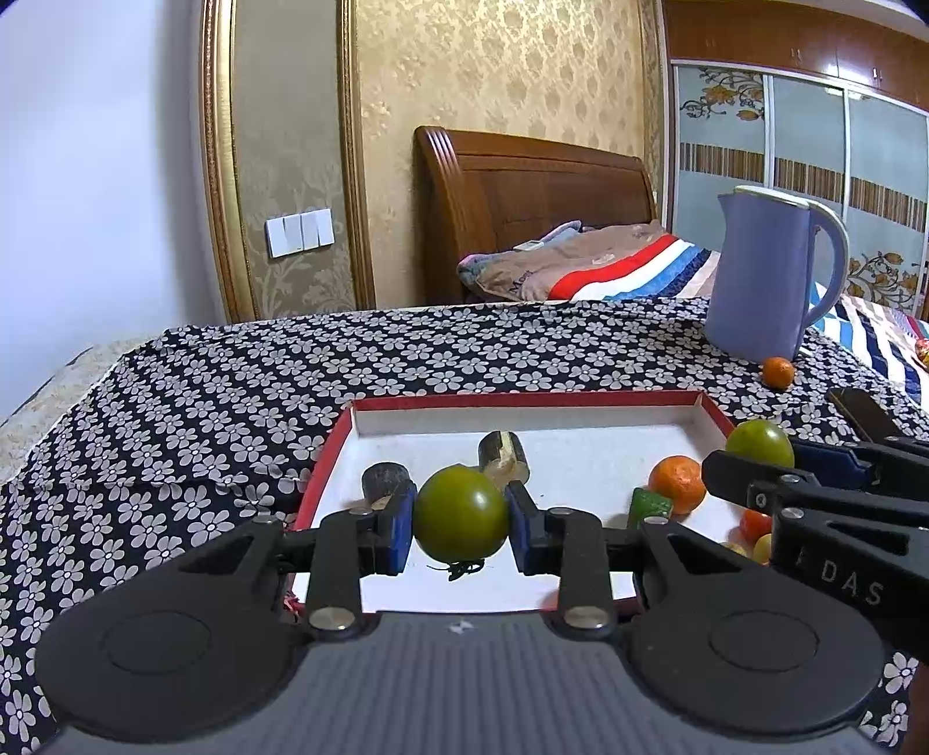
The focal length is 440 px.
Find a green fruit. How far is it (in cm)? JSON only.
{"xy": [459, 512], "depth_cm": 13.2}
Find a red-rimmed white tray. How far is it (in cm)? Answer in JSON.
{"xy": [591, 446], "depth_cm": 35.0}
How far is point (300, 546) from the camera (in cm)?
9.1
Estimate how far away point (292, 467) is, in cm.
33.0
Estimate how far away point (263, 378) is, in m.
0.482
